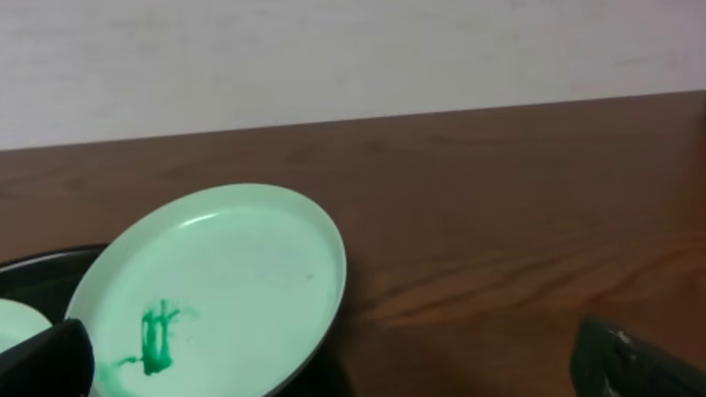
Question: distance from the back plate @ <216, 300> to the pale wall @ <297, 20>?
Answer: About 359 millimeters

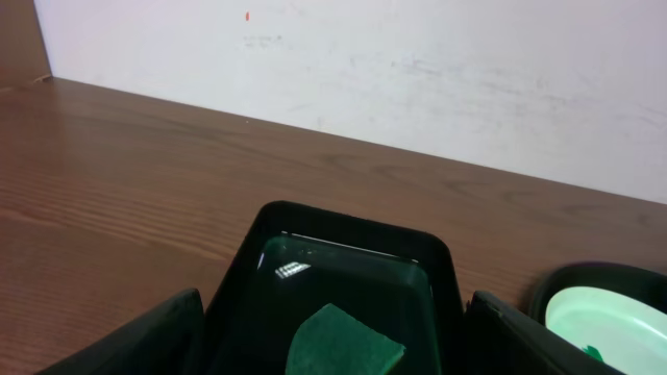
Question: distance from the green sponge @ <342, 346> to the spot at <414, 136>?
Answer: About 457 millimeters

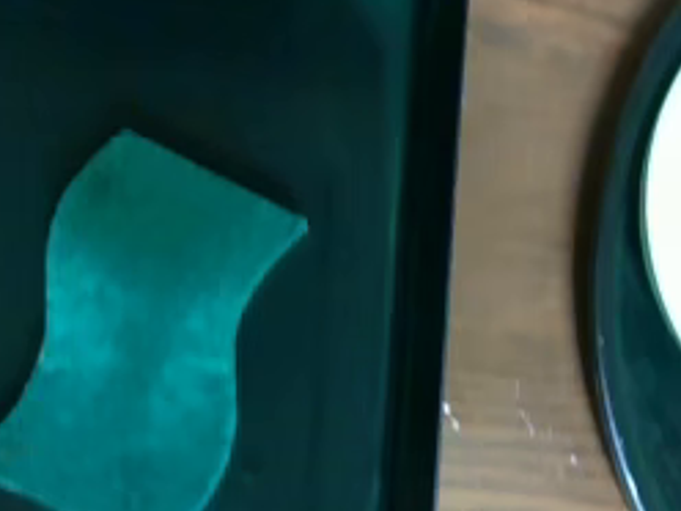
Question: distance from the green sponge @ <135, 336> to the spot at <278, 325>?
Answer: About 53 millimeters

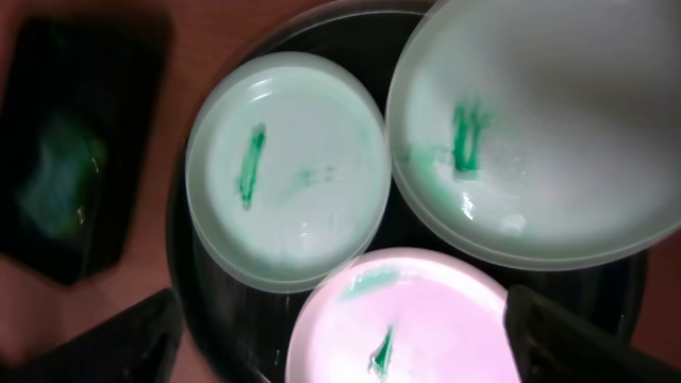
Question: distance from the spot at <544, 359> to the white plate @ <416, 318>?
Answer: About 181 millimeters

